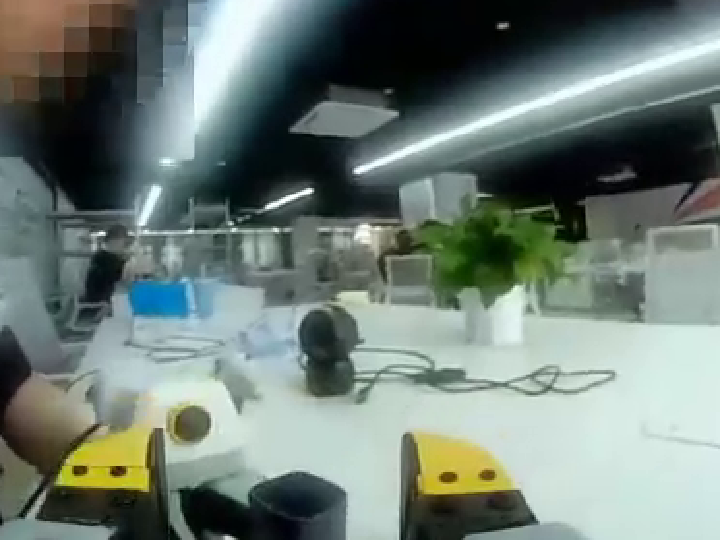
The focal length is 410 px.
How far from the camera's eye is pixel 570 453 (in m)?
0.353

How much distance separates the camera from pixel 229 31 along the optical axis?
8.154ft

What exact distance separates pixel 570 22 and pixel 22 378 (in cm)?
355.2

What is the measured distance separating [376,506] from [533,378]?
39.4 centimetres

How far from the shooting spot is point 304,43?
2890mm

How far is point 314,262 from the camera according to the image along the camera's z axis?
18.340ft

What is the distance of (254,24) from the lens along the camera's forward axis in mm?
2457

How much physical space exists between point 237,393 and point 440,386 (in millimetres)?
315

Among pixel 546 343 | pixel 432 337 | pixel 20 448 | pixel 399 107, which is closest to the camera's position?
pixel 20 448

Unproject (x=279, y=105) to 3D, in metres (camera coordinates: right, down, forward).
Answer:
(-0.800, -1.702, 3.948)

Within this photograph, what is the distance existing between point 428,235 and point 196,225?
4.965m

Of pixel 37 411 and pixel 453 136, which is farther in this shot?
pixel 453 136

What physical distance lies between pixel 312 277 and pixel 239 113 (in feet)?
8.003

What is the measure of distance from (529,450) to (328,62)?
348.0 centimetres

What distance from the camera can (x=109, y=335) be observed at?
1092 millimetres

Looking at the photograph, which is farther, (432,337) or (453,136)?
(453,136)

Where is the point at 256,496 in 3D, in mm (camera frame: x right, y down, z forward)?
(-34, 81, 127)

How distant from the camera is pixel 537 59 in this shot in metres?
3.021

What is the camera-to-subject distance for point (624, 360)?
0.607 meters

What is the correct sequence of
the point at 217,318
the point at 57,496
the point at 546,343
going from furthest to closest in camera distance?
1. the point at 217,318
2. the point at 546,343
3. the point at 57,496

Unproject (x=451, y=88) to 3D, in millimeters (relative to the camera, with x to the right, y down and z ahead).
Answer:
(943, -1736, 3656)

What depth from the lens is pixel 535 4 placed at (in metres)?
2.319

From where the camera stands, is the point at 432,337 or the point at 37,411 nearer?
the point at 37,411
